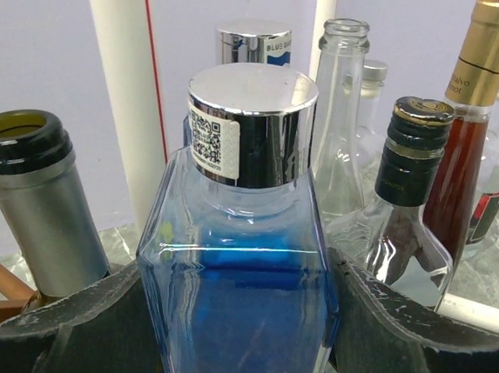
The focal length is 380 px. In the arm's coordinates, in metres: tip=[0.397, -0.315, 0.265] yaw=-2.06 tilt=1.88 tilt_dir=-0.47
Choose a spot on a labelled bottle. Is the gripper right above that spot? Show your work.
Labelled bottle: at (254, 39)
Going straight down, the gripper lands at: (252, 255)
Gap right in the picture ~ -0.004 m
Gap up in the picture ~ 0.052 m
Picture right, in the arm's axes = (cos(yaw), sin(yaw)) = (cos(-2.06), sin(-2.06)) = (-0.470, -0.883)
Picture up, in the arm's axes = (-sin(yaw), cos(yaw)) = (0.883, -0.470)
Move = gap right * picture right + gap up * picture up = -0.004 * (-0.470, -0.883) + 0.052 * (0.883, -0.470) = (0.048, -0.021) m
Goal = tip + move = (0.397, -0.315) + (0.048, -0.021) = (0.445, -0.336) m
Length of the move = sqrt(0.048**2 + (-0.021)**2) = 0.052 m
Lined up (within 0.02 m)? 0.052 >= 0.02, so no
